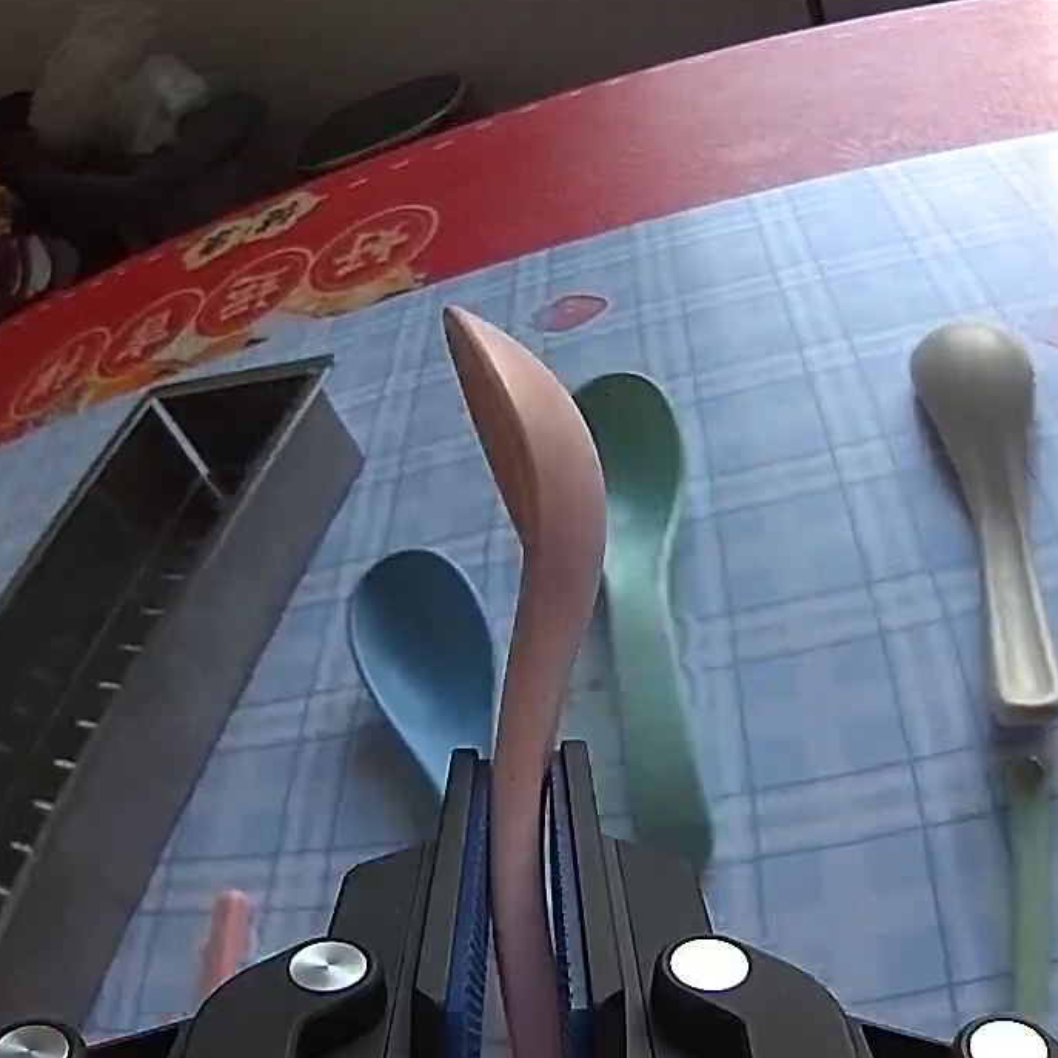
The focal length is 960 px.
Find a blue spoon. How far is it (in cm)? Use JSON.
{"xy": [424, 649], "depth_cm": 24.2}
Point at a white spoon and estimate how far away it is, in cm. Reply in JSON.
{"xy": [972, 370], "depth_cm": 23.0}
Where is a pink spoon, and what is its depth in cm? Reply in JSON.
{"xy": [535, 441], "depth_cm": 12.8}
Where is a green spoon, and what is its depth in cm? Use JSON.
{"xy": [629, 413], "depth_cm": 26.7}
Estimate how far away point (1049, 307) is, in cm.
26.0
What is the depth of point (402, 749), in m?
0.239
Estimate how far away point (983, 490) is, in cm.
21.6
